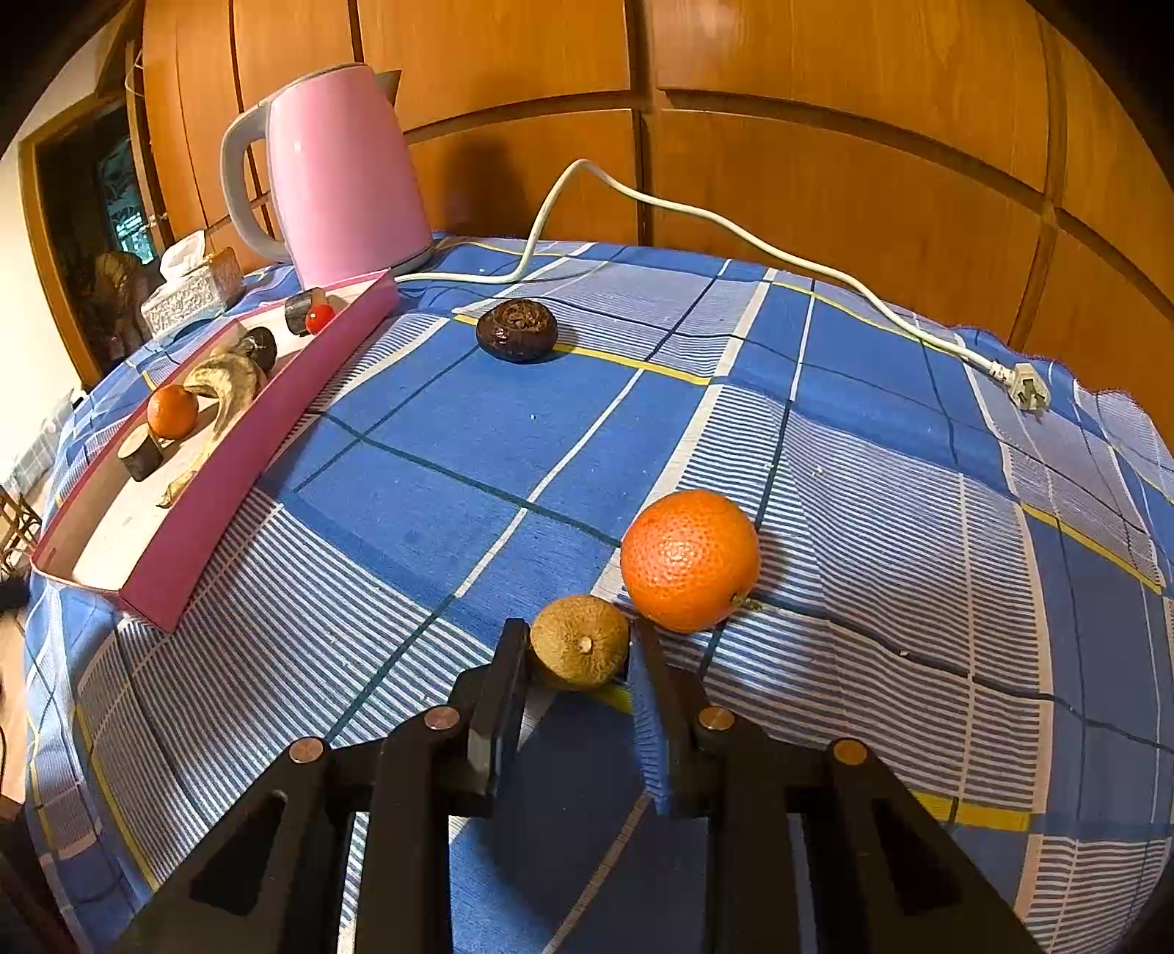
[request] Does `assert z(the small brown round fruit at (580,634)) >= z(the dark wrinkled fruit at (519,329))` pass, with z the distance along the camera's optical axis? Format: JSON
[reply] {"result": "no"}
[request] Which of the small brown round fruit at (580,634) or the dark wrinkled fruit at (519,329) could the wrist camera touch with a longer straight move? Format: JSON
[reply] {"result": "the dark wrinkled fruit"}
